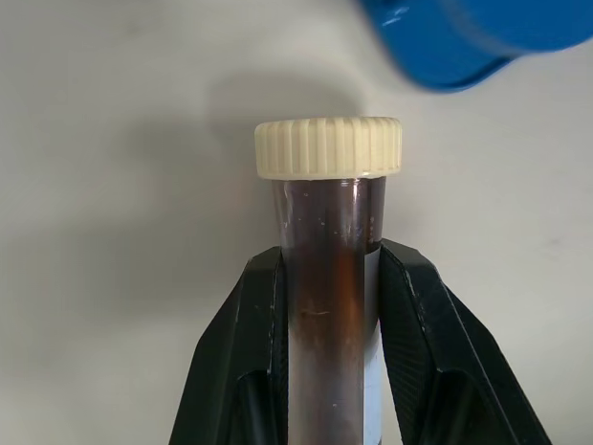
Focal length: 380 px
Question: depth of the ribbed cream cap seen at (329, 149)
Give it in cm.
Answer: Approx. 7.5 cm.

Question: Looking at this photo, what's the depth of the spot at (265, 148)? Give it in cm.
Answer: Approx. 8.1 cm.

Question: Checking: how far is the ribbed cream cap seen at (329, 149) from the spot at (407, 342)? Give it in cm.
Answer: Approx. 4.0 cm.

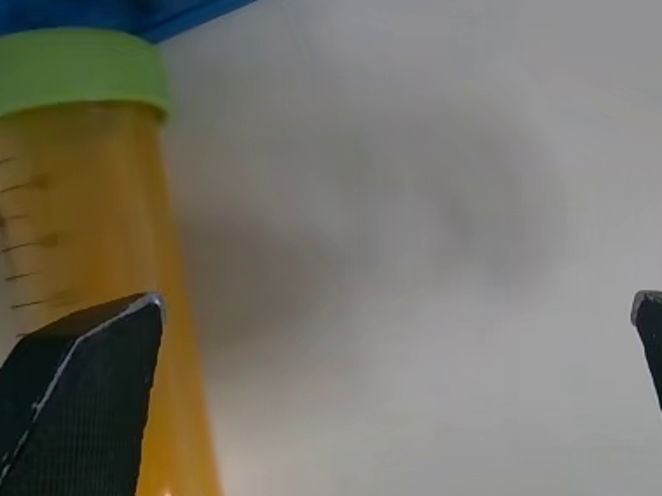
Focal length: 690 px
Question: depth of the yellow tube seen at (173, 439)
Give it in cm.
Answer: Approx. 11.6 cm.

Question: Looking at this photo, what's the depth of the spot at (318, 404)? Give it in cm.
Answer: Approx. 12.5 cm.

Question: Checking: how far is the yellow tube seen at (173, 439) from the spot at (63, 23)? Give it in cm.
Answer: Approx. 7.2 cm.

